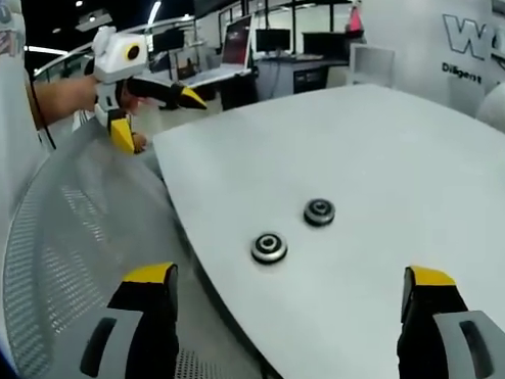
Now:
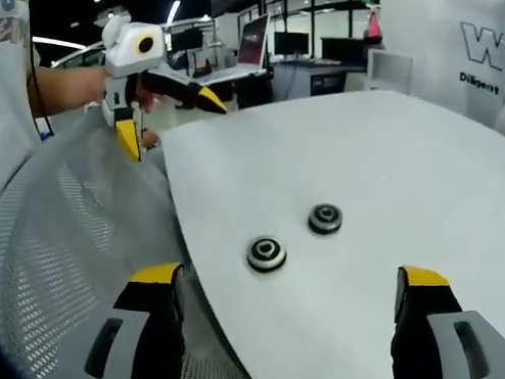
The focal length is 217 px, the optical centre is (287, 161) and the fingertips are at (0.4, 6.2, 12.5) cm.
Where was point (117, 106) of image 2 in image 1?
[110, 108]
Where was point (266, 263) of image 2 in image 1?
[269, 256]
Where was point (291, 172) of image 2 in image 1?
[283, 169]
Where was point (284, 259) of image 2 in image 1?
[286, 252]
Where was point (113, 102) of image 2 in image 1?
[107, 104]
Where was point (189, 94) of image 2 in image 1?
[172, 95]
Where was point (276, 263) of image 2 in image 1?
[278, 256]
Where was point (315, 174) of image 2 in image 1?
[305, 170]
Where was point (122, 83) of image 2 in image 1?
[111, 88]
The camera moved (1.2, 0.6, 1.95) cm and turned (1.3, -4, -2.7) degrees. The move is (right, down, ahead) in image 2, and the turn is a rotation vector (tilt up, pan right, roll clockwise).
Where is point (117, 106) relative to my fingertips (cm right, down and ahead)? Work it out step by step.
In image 1: (110, 108)
Lens distortion: too large to triangulate
Estimated depth ≈ 19.1 cm
Right of the camera ≈ -20.1 cm
Down from the camera ≈ -6.5 cm
From the fingertips = (right, down, depth) − fingertips = (-20.1, -6.5, 19.1) − (0.4, 6.2, 12.5) = (-20.5, -12.7, 6.6) cm
Would the fingertips close on that exact spot? no
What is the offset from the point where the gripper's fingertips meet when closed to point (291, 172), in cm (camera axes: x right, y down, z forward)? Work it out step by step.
In image 1: (283, 169)
Lens distortion: small
Without the rotation = (283, 169) rotated by (-1.3, 4, 2.7) degrees = (298, 174)
Parallax in x = 298 − 291 = 7 px, too small to triangulate
Estimated depth ≈ 37.8 cm
Right of the camera = (x − centre x) × depth / focal length = (291 − 287) × 37.8 / 217 = 0.7 cm
Down from the camera = (y − centre y) × depth / focal length = (172 − 161) × 37.8 / 217 = 1.9 cm
From the fingertips = (right, down, depth) − fingertips = (0.7, 1.9, 37.8) − (0.4, 6.2, 12.5) = (0.3, -4.3, 25.3) cm
Would the fingertips close on that exact spot? no
